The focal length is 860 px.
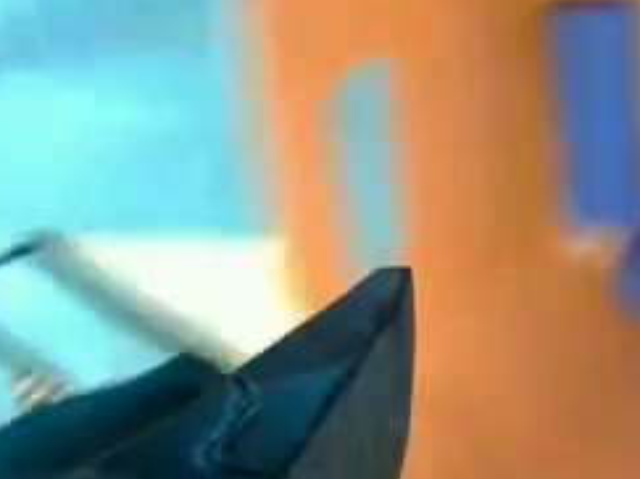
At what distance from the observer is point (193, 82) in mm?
383

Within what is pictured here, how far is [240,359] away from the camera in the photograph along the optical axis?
1.482 ft

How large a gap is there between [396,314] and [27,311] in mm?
505

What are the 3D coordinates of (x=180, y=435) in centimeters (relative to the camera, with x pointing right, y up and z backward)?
(-1.0, -1.4, -6.8)

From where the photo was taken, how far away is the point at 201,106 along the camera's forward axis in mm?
386

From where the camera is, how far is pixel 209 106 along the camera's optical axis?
15.06 inches

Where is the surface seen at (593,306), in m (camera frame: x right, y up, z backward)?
(0.095, -0.024, -0.285)

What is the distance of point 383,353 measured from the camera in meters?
0.09

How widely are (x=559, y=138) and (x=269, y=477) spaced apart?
235mm

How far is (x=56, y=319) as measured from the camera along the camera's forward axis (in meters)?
0.55

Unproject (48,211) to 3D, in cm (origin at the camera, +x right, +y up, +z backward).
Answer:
(-14.3, 1.7, -49.9)

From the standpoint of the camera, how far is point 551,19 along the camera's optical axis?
258 millimetres

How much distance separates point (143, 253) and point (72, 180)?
54mm

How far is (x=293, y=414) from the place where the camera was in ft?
0.23

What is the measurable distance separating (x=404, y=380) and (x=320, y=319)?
1.4 cm

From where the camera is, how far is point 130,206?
451 mm
